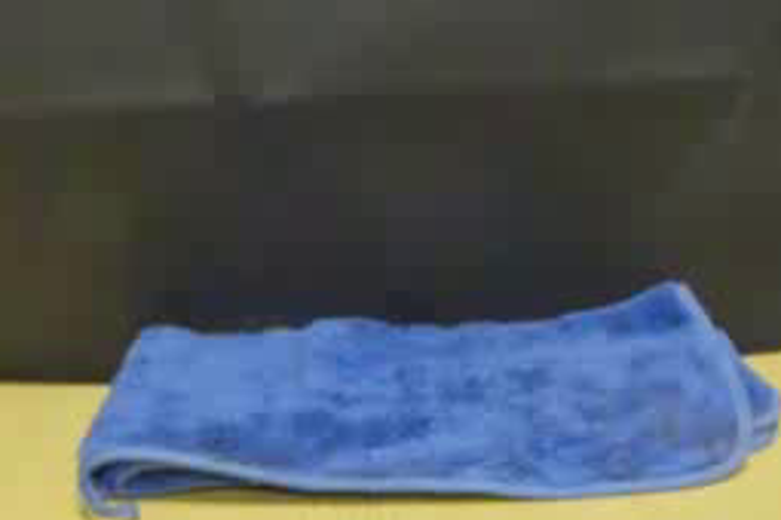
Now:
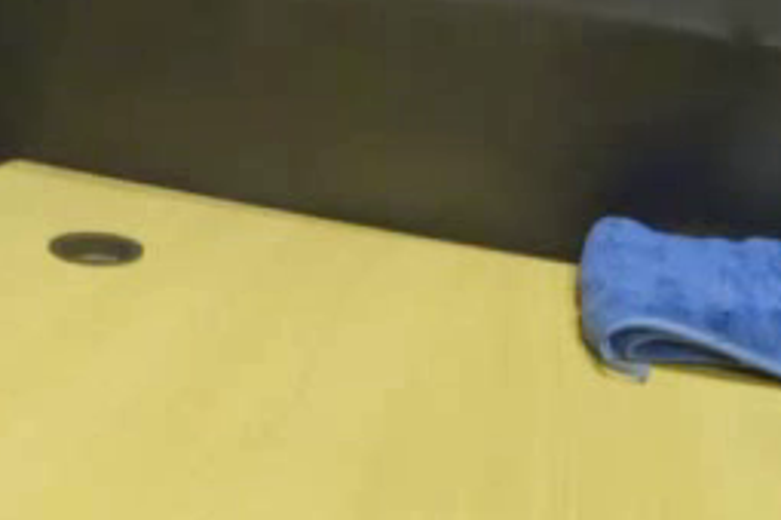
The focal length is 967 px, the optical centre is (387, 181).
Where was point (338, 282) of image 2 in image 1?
out of view
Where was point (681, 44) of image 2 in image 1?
[163, 116]
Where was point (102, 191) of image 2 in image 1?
out of view
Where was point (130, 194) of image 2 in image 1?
out of view
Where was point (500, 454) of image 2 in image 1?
out of view
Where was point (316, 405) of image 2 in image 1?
out of view
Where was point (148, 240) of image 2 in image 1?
out of view
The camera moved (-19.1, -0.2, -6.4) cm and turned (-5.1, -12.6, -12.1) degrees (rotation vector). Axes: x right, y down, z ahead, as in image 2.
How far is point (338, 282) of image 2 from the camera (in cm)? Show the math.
Same point in image 1: out of view, so can't triangulate
Depth ≈ 59.2 cm
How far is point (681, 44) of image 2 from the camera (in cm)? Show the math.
Same point in image 1: (163, 116)
Lens distortion: too large to triangulate
Depth ≈ 63.2 cm
